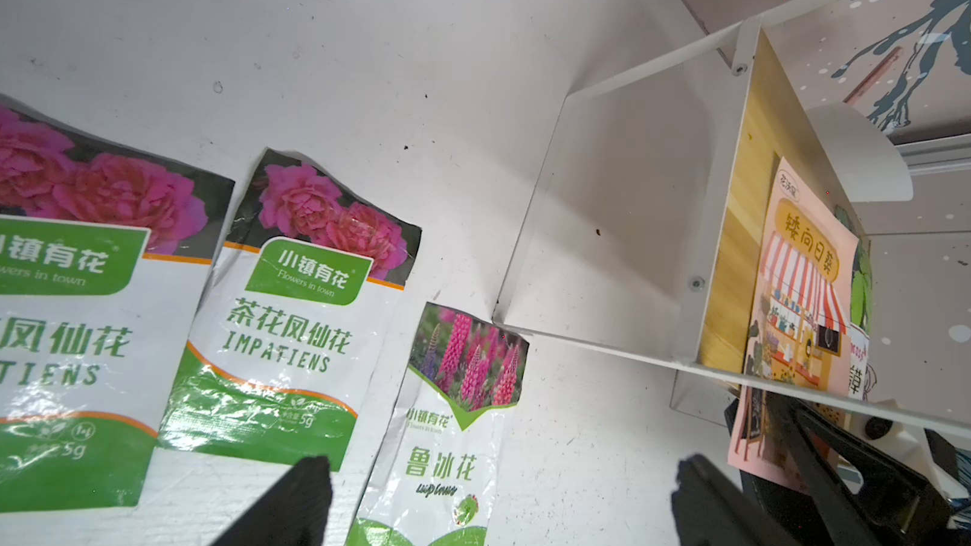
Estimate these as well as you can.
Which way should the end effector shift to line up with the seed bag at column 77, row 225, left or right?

left

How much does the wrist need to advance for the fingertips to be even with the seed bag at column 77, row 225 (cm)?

9.7

